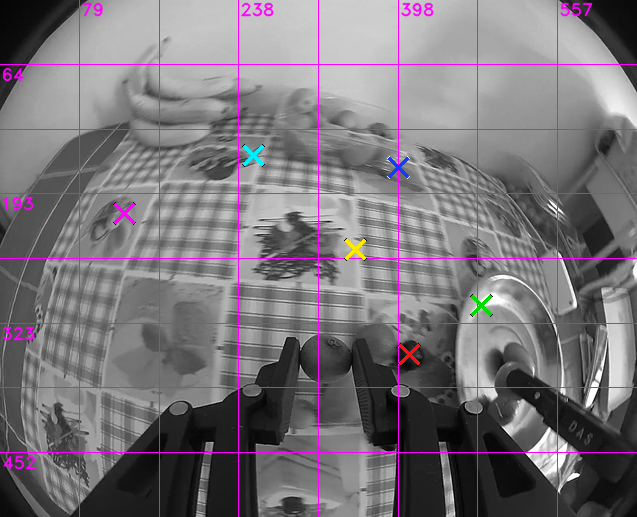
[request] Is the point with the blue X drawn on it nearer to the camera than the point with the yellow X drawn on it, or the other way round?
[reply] the point with the yellow X drawn on it
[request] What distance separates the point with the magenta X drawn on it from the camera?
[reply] 21.9cm
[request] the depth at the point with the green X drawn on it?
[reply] 25.1cm
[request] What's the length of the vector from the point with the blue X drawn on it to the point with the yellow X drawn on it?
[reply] 19.3cm
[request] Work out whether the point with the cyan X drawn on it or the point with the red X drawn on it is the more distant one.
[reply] the point with the cyan X drawn on it
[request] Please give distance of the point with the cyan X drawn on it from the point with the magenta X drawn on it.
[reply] 19.0cm
